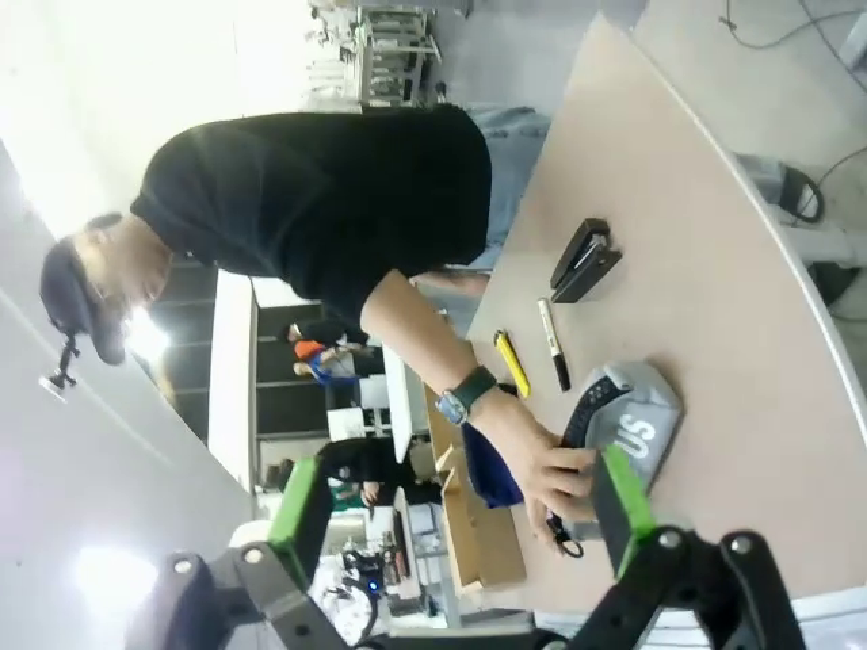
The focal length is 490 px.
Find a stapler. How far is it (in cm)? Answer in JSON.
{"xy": [588, 257], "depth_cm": 51.0}
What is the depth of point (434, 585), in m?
2.704
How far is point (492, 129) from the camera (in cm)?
84.5
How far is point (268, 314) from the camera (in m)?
5.736
